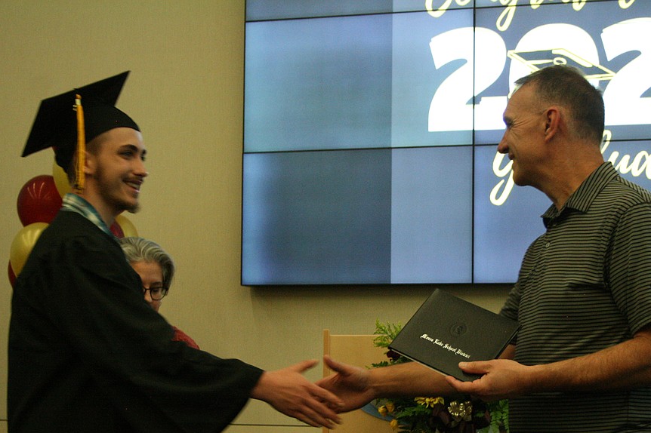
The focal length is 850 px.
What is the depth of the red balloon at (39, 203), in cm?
372.9
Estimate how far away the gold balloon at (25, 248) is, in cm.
352.9
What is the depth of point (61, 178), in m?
3.564
